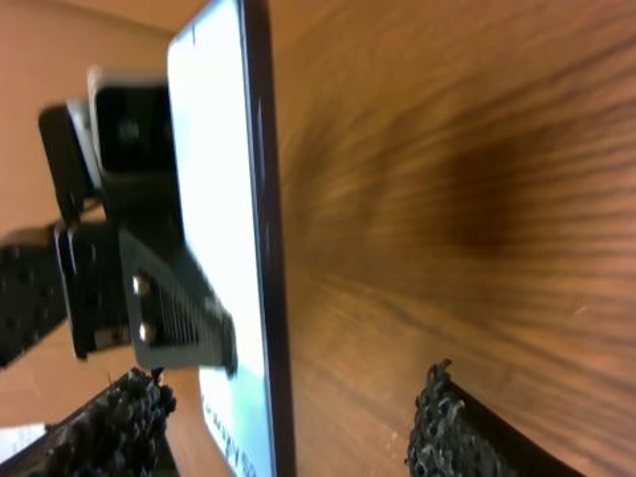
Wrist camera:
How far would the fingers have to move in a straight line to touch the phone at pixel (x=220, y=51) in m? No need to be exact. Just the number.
0.09
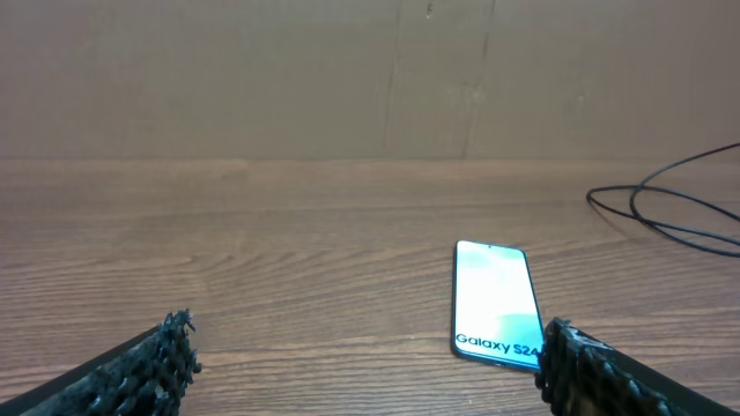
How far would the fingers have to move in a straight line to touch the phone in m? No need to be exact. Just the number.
0.25
